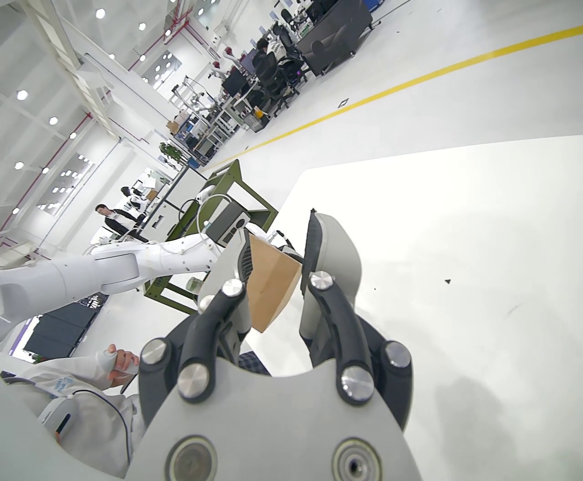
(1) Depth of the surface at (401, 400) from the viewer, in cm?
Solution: approx. 5.7 centimeters
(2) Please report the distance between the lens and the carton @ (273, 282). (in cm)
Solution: approx. 22.5 centimeters
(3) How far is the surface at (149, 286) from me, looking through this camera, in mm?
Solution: approx. 828 millimeters
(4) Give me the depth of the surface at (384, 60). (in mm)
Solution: approx. 2149 millimeters
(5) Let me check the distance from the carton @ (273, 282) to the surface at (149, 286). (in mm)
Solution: approx. 811 millimeters
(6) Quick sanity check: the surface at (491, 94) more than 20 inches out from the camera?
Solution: yes
